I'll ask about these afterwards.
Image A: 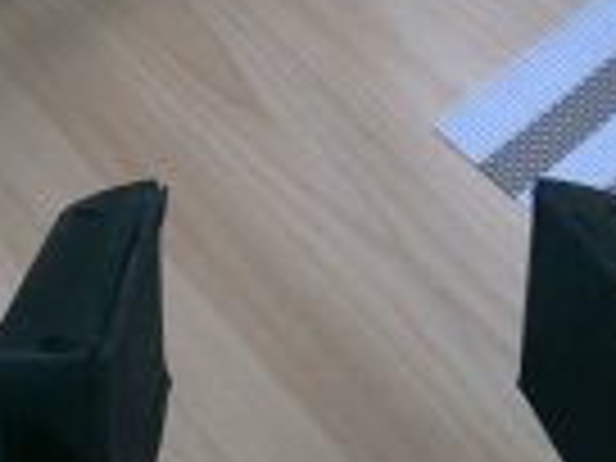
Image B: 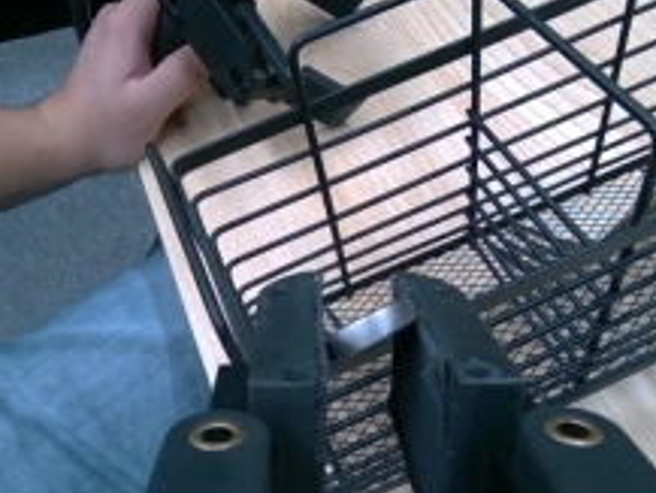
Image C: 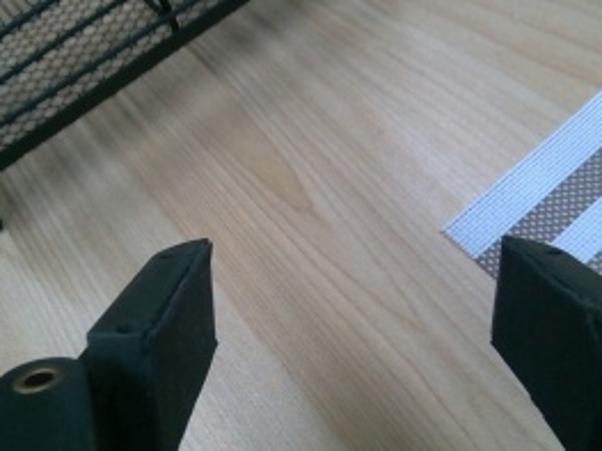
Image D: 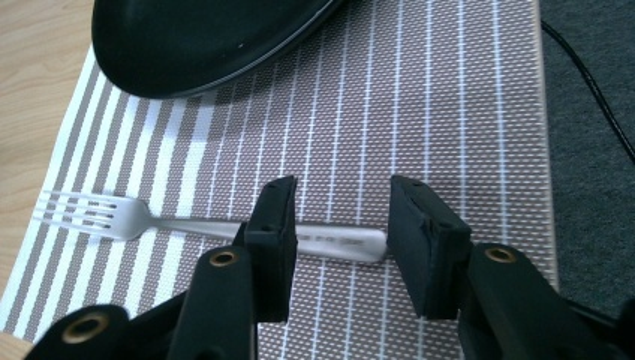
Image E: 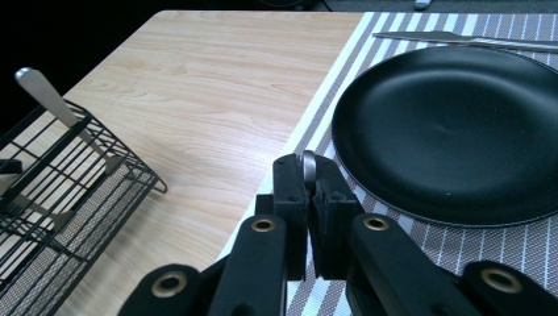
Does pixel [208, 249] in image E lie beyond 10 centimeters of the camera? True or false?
True.

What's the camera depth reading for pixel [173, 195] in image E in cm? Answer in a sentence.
I'd estimate 33.1 centimeters.

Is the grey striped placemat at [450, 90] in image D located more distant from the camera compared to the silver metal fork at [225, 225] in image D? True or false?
False.

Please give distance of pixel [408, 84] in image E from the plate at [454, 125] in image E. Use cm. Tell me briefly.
roughly 6.8 centimeters

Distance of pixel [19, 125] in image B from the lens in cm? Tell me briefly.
Roughly 36.3 centimeters from the viewpoint.

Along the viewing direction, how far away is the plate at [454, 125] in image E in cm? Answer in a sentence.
I'd say 27.5 centimeters.

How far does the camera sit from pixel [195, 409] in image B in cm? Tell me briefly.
Maybe 34.9 centimeters.

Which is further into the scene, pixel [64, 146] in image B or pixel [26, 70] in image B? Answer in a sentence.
Pixel [26, 70] in image B is the more distant one.

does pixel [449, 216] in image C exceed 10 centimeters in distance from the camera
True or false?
True.

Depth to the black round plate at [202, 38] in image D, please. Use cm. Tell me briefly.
Somewhere near 18.9 centimeters.

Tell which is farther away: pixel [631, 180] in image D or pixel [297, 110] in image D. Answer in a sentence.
Pixel [631, 180] in image D, it's more distant.

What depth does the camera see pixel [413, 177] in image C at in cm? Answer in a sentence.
I'd say 16.6 centimeters.

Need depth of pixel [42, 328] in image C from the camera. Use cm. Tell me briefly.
Depth: 16.2 centimeters.

